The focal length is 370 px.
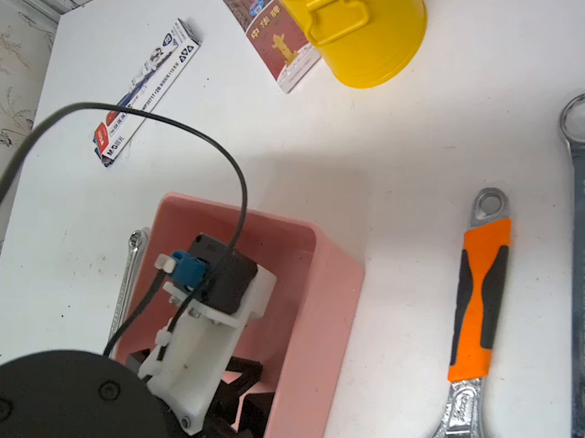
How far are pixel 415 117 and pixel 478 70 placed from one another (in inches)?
2.13

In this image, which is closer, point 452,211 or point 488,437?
point 488,437

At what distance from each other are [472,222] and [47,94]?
0.729 m

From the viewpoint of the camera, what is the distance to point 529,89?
0.252 m

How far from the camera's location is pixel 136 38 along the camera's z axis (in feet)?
1.870

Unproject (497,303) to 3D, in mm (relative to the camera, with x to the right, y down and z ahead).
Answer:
(128, 49, 215)

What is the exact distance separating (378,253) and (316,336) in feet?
0.269

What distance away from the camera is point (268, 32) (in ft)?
1.320

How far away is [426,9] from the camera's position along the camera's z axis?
1.036ft

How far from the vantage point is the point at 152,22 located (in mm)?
557

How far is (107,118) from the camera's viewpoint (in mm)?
538

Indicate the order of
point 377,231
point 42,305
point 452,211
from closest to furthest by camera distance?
point 452,211
point 377,231
point 42,305

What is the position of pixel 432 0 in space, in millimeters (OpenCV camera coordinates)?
(118, -167, 315)

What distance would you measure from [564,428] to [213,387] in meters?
0.203

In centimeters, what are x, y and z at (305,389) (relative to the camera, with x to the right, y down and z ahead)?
(0.9, 10.3, 23.1)

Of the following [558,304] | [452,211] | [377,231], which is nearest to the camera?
[558,304]

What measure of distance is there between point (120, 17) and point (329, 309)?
1.873 feet

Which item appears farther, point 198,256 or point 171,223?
point 171,223

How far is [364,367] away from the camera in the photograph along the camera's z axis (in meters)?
0.261

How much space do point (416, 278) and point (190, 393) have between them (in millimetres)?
164

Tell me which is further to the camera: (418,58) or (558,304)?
(418,58)

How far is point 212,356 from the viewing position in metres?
0.215

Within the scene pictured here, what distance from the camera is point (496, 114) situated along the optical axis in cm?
25.9
